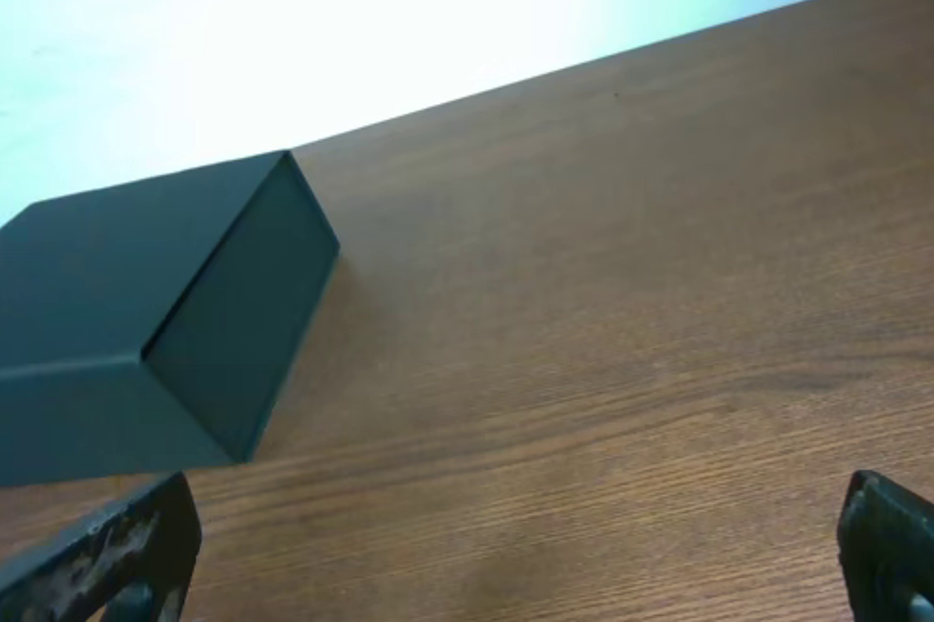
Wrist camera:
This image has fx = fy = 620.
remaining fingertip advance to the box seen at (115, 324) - 17.3 cm
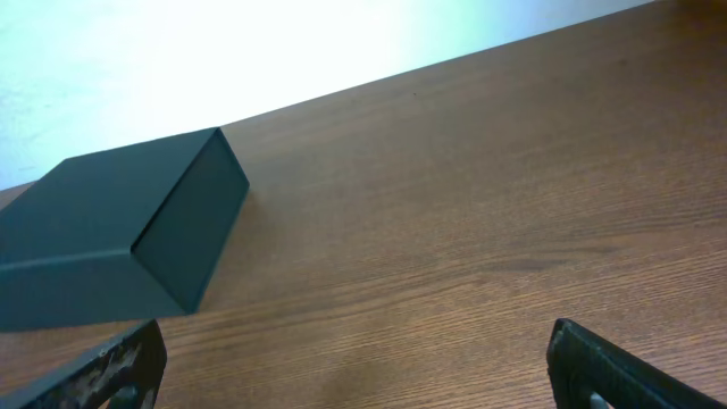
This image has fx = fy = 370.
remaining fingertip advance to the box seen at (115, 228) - 17.6 cm
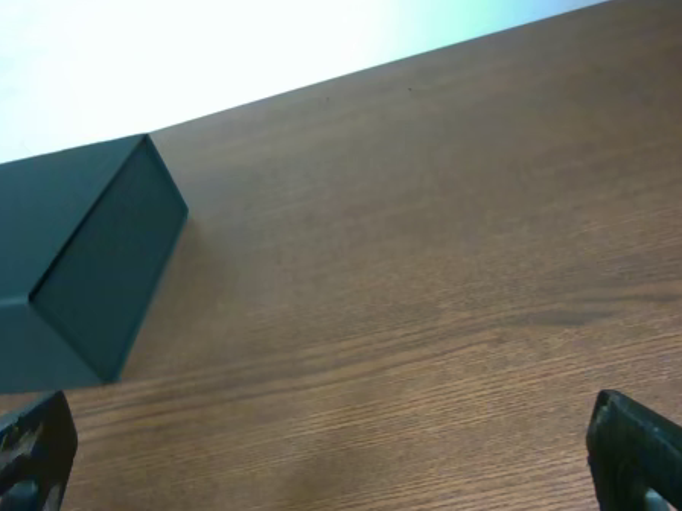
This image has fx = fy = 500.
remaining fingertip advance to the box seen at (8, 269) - 17.6 cm
